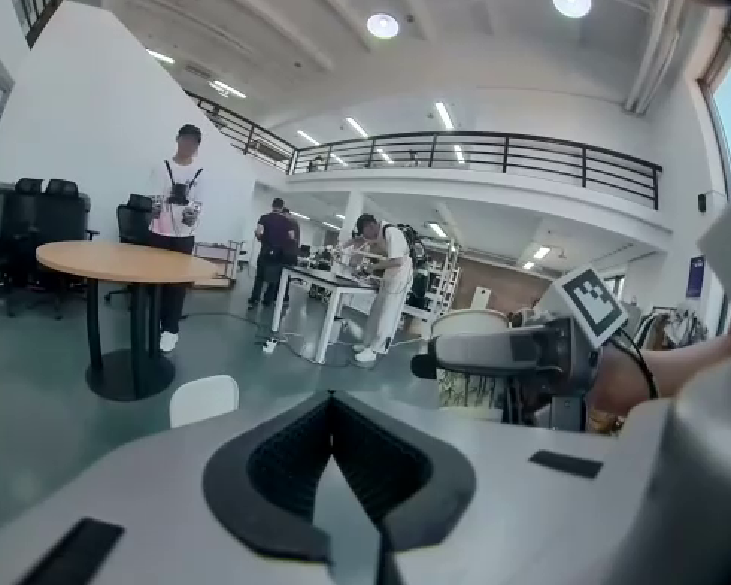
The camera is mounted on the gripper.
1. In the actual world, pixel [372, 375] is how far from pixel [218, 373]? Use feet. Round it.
Pixel [218, 373] lies at a distance from pixel [372, 375] of about 4 ft.
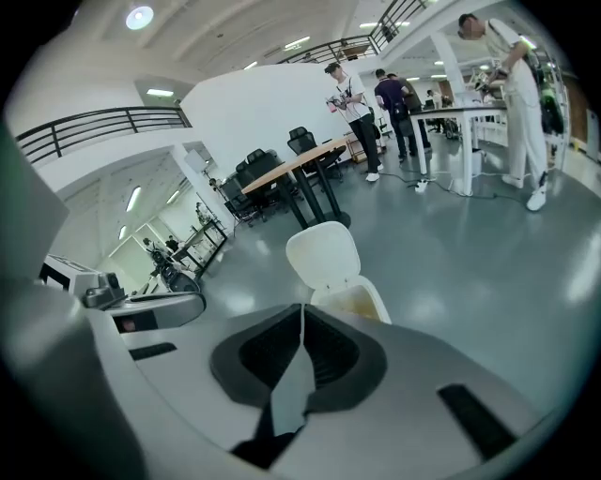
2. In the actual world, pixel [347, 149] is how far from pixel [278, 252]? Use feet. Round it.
Pixel [278, 252] lies at a distance from pixel [347, 149] of about 9 ft.
